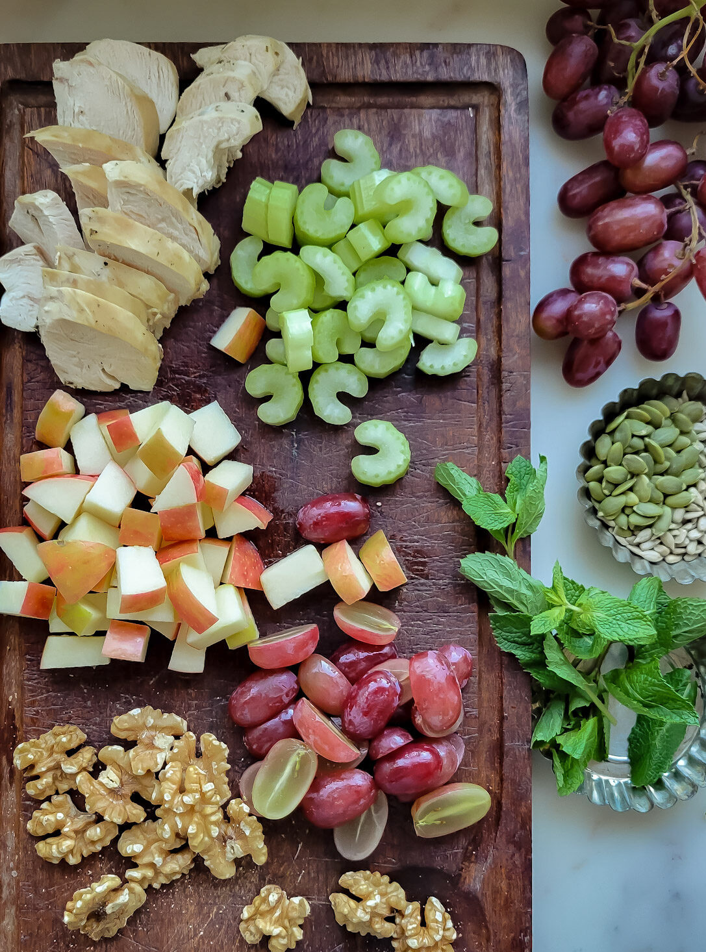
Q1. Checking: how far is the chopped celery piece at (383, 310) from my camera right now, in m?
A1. It's roughly 0.31 m from the lens.

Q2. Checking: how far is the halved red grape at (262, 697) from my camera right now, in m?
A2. It's roughly 0.31 m from the lens.

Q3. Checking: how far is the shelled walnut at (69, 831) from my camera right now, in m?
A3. It's roughly 0.31 m from the lens.

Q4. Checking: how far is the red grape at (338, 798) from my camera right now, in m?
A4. It's roughly 0.30 m from the lens.

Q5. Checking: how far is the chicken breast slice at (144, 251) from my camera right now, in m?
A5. It's roughly 0.29 m from the lens.

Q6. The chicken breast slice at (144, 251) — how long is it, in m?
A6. 0.05 m end to end.

